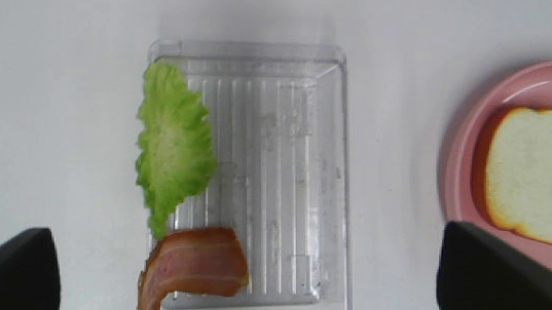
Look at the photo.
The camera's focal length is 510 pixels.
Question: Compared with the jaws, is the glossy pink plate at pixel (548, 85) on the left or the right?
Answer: Easy: right.

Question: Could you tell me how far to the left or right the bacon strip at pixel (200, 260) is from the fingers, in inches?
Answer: 1.2 inches to the left.

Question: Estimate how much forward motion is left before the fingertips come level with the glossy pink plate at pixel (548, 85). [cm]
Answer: The glossy pink plate at pixel (548, 85): 28.7 centimeters.

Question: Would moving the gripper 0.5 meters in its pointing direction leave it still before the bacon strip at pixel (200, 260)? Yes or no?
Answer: no

